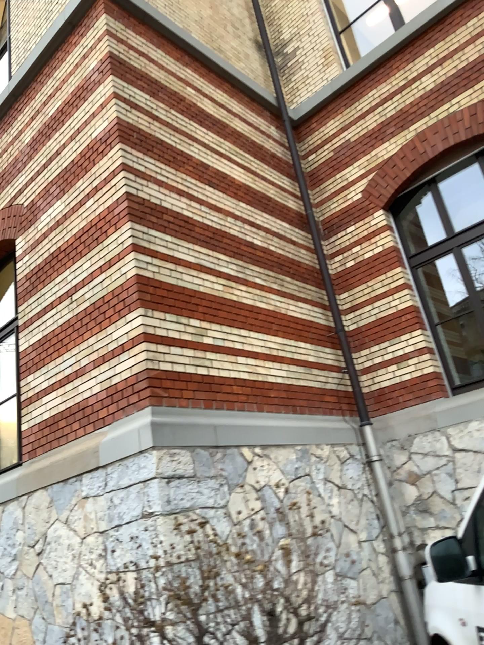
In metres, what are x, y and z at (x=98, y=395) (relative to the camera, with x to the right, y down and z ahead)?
(-1.15, 0.64, 4.29)

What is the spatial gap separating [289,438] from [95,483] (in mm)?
1680

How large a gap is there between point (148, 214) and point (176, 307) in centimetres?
83

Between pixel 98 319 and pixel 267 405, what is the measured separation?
164 centimetres

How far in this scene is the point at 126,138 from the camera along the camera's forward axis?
15.9 ft

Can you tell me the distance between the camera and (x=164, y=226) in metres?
4.57

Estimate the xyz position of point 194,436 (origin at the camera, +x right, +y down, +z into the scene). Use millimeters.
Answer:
(-345, 887, 3938)

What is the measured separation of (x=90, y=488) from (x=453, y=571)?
8.12ft

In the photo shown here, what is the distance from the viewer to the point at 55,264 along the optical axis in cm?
493

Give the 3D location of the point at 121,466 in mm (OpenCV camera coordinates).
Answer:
(-842, 1057, 3750)

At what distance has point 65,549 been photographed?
3924 millimetres

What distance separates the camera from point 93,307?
4.50 meters

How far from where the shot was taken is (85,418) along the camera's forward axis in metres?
4.34

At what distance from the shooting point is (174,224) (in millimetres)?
4684

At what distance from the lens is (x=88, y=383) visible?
14.4 feet

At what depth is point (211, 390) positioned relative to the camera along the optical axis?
442 centimetres

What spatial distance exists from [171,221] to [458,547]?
329cm
